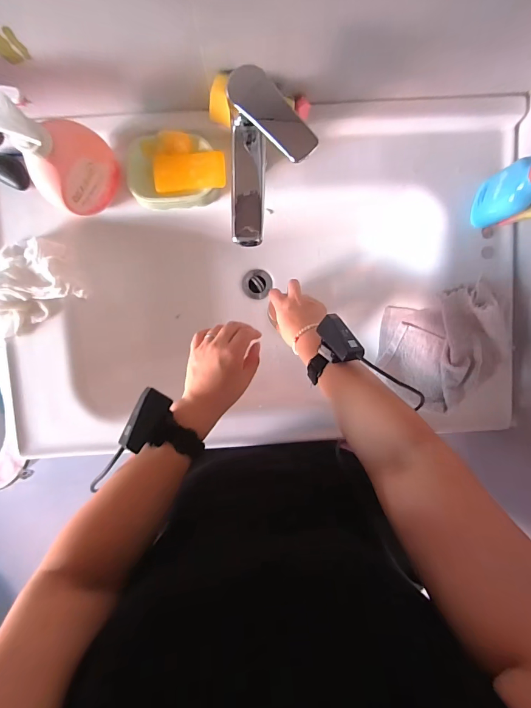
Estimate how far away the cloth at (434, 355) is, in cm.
59.8
